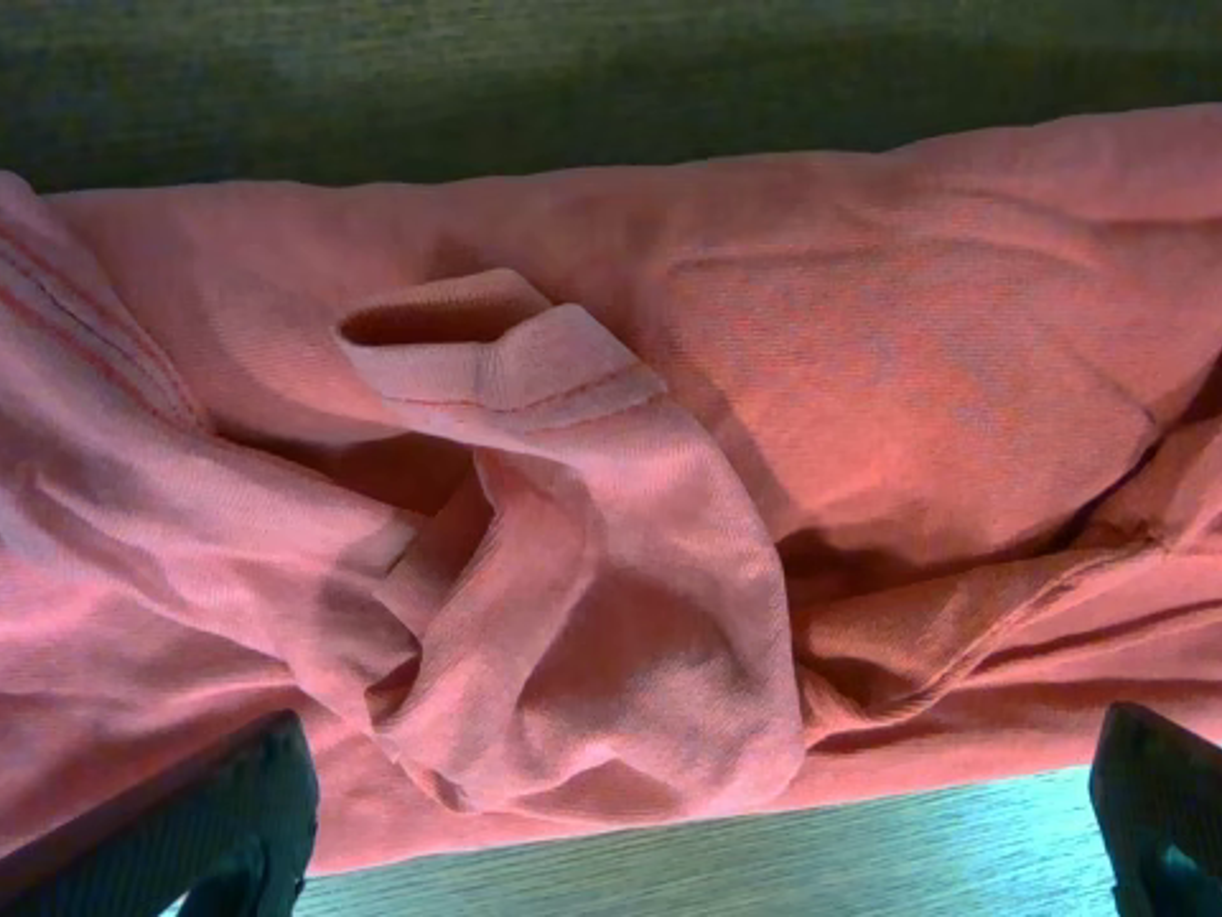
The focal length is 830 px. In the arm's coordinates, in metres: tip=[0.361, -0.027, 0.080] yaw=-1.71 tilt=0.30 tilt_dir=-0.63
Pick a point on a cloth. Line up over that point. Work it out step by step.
Cloth: at (703, 485)
Where the gripper would land: (659, 583)
Offset right in the image ≈ 0.007 m
Offset up in the image ≈ 0.021 m
Image right, in the arm's axes = (cos(yaw), sin(yaw)) = (cos(-1.71), sin(-1.71)) = (-0.139, -0.990)
Image up, in the arm's axes = (-sin(yaw), cos(yaw)) = (0.990, -0.139)
Move = offset right * image right + offset up * image up = 0.007 * (-0.139, -0.990) + 0.021 * (0.990, -0.139) = (0.020, -0.010) m
Goal = tip + move = (0.361, -0.027) + (0.020, -0.010) = (0.381, -0.037) m
Distance to move = sqrt(0.020^2 + (-0.010)^2) = 0.022 m
Lined up before the move (within 0.02 m)? 0.022 >= 0.02, so no
